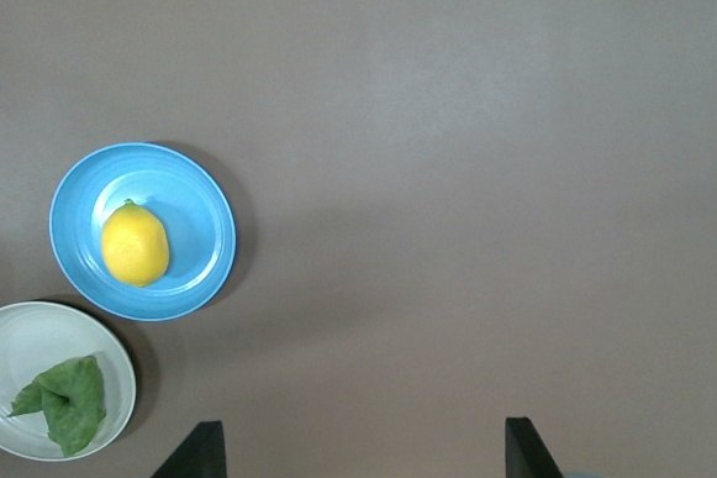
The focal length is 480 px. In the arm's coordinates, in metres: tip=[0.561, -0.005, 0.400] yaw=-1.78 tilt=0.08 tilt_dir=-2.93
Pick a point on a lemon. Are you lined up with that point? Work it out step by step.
Lemon: pixel (136, 243)
Where the gripper would land: (373, 236)
Offset right in the image ~ -0.239 m
Offset up in the image ~ 0.009 m
Image right, in the arm's axes = (cos(yaw), sin(yaw)) = (cos(-1.78), sin(-1.78)) = (-0.208, -0.978)
Image up, in the arm's axes = (-sin(yaw), cos(yaw)) = (0.978, -0.208)
Move = offset right * image right + offset up * image up = -0.239 * (-0.208, -0.978) + 0.009 * (0.978, -0.208) = (0.059, 0.232) m
New position = tip + move = (0.561, -0.005) + (0.059, 0.232) = (0.620, 0.227) m
Length of the move = sqrt(0.059**2 + 0.232**2) = 0.239 m
Lined up (within 0.02 m)? 0.239 >= 0.02, so no
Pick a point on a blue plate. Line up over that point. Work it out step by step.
Blue plate: pixel (195, 205)
Where the gripper would land: (373, 236)
Offset right in the image ~ -0.197 m
Offset up in the image ~ 0.041 m
Image right, in the arm's axes = (cos(yaw), sin(yaw)) = (cos(-1.78), sin(-1.78)) = (-0.208, -0.978)
Image up, in the arm's axes = (-sin(yaw), cos(yaw)) = (0.978, -0.208)
Move = offset right * image right + offset up * image up = -0.197 * (-0.208, -0.978) + 0.041 * (0.978, -0.208) = (0.081, 0.184) m
New position = tip + move = (0.561, -0.005) + (0.081, 0.184) = (0.642, 0.179) m
Length of the move = sqrt(0.081**2 + 0.184**2) = 0.201 m
Lined up to begin with (within 0.02 m)? 0.201 >= 0.02, so no
